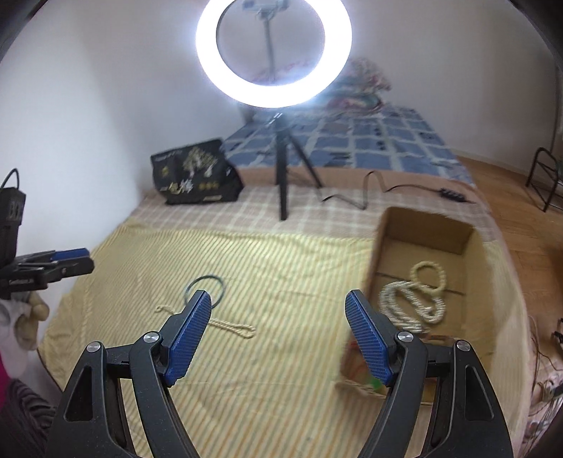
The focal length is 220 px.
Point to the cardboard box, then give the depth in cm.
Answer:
(424, 225), 29.1 cm

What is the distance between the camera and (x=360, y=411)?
16.4 centimetres

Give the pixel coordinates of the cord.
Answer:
[225,323]

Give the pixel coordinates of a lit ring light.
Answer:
[273,51]

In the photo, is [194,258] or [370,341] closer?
[370,341]

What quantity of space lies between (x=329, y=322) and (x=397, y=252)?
6.12 inches

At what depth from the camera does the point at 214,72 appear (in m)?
0.308

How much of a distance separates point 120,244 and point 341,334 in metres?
0.542

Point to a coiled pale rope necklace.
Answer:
(410, 305)

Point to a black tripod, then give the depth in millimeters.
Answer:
(282, 170), 410 millimeters

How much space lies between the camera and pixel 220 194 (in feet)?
1.635

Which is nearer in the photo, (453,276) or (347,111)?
(453,276)

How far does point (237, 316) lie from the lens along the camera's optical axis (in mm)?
285

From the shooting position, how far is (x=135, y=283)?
353mm

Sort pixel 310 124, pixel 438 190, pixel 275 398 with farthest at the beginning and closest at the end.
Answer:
pixel 310 124, pixel 438 190, pixel 275 398

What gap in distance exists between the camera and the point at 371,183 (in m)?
0.472

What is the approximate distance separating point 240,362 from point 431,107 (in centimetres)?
172.0

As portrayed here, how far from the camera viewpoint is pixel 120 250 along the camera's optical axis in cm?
43.3

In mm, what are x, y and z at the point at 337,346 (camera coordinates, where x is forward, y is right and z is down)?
(231, 68, 140)

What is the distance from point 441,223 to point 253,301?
311 mm

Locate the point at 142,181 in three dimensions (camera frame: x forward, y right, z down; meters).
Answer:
(0.606, -0.454, -0.161)

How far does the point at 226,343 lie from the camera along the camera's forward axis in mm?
255
